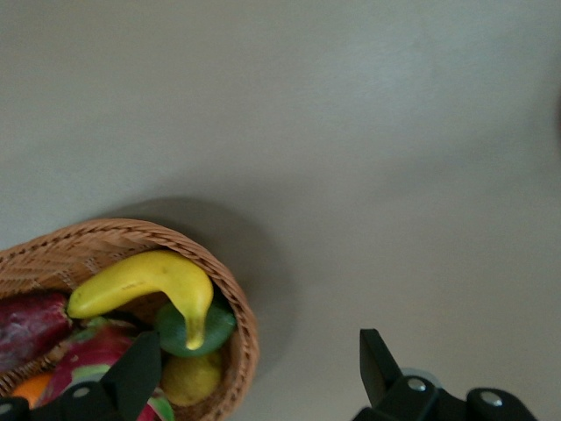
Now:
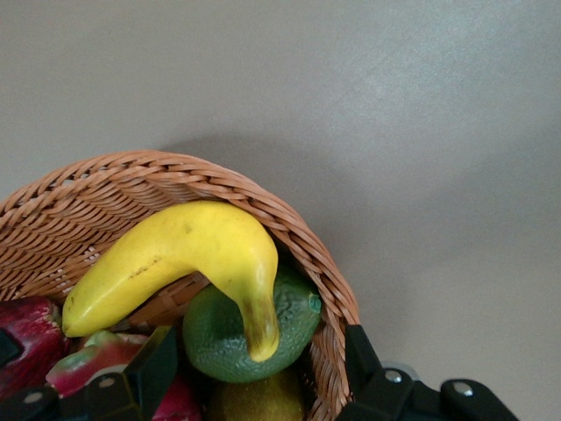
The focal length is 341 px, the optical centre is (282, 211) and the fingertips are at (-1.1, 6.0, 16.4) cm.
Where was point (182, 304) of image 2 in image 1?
[154, 303]
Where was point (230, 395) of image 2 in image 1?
[177, 362]
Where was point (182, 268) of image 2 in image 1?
[156, 289]
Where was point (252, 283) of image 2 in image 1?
[194, 309]
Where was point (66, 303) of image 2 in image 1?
[73, 295]
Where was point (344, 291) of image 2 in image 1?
[248, 315]
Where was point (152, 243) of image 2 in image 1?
[140, 272]
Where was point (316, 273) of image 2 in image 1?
[233, 303]
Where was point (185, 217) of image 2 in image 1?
[163, 262]
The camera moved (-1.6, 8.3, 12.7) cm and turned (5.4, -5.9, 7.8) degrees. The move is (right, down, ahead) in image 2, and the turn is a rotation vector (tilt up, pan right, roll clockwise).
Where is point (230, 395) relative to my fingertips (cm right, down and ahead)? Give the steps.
Same point in image 1: (177, 362)
Lens distortion: small, but there's too little parallax to triangulate reliably
Depth ~ 19.3 cm
Right of the camera = (x - centre x) * depth / focal length = (230 - 282) * 19.3 / 341 = -2.9 cm
Down from the camera = (y - centre y) * depth / focal length = (395 - 211) * 19.3 / 341 = 10.4 cm
From the fingertips = (right, down, depth) - fingertips = (-2.9, 10.4, 19.3) - (-1.1, 6.0, 16.4) = (-1.8, 4.4, 2.9) cm
Between the fingers? no
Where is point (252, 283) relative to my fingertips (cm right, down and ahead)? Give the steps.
Same point in image 1: (194, 309)
Lens distortion: small
Corrected for the turn = (194, 309) rotated by (-5.4, 5.9, -7.8) degrees = (245, 351)
Parallax in y = 351 - 283 = 68 px
Pixels from centre = 351 - 211 = 140 px
Depth = (focal length * move down - pixels from centre * move ahead) / parallax = (341 * 8.3 - 140 * 12.7) / 68 = (2830.3 - 1778) / 68 = 1052.3 / 68 = 15.5 cm
Right of the camera = (x - centre x) * depth / focal length = (252 - 282) * 15.5 / 341 = -1.4 cm
Down from the camera = (y - centre y) * depth / focal length = (283 - 211) * 15.5 / 341 = 3.3 cm
From the fingertips = (right, down, depth) - fingertips = (-1.4, 3.3, 15.5) - (-1.1, 6.0, 16.4) = (-0.3, -2.7, -0.9) cm
Between the fingers? no
